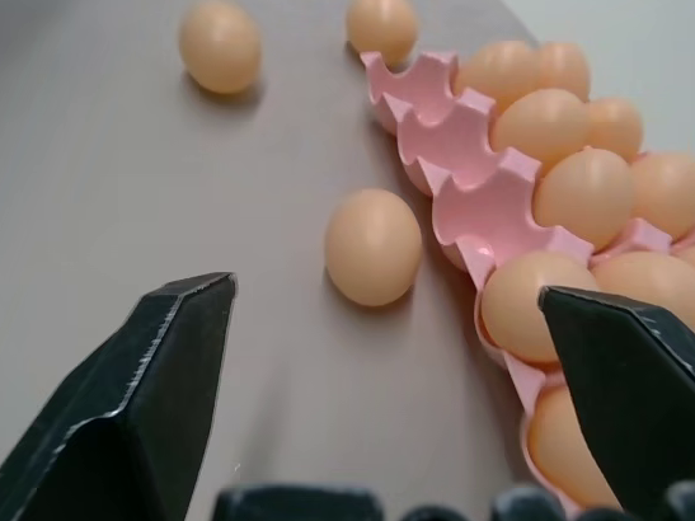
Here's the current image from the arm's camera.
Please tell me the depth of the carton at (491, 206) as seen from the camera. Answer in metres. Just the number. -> 0.217
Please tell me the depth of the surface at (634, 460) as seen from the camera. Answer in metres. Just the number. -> 0.072
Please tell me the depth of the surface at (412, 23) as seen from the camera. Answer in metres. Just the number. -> 0.292
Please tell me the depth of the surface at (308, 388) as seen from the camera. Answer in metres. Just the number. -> 0.177
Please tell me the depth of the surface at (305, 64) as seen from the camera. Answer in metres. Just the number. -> 0.294
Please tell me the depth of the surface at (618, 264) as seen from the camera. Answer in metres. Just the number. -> 0.193
